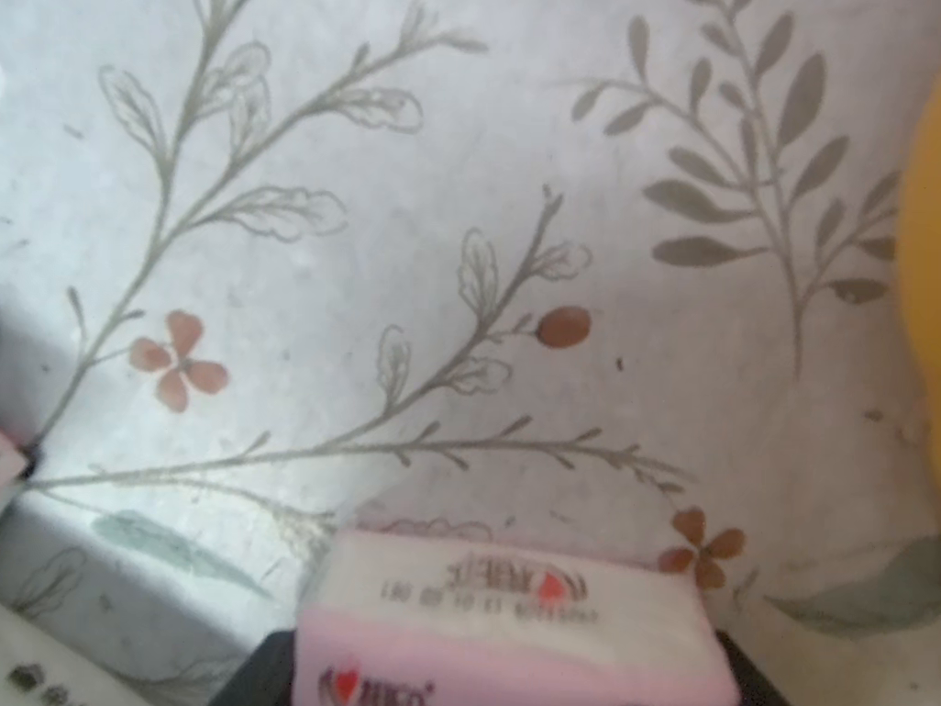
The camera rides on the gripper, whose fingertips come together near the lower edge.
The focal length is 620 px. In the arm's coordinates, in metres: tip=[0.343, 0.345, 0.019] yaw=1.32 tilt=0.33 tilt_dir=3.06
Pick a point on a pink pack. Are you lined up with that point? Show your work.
Pink pack: pixel (516, 700)
Where the gripper would land: (497, 672)
Gap right in the picture: about 0.003 m
Gap up in the picture: about 0.012 m (as if seen from straight overhead; perspective puts the point's pixel below the landing spot)
Picture right, in the arm's axes = (cos(yaw), sin(yaw)) = (cos(1.32), sin(1.32)) = (0.248, 0.969)
Picture up, in the arm's axes = (-sin(yaw), cos(yaw)) = (-0.969, 0.248)
Move = gap right * picture right + gap up * picture up = 0.003 * (0.248, 0.969) + 0.012 * (-0.969, 0.248) = (-0.011, 0.006) m
Target = tip + move = (0.343, 0.345) + (-0.011, 0.006) = (0.332, 0.351) m
Length of the move = sqrt((-0.011)^2 + 0.006^2) = 0.013 m
Lined up (within 0.02 m)? 0.013 < 0.02, so yes
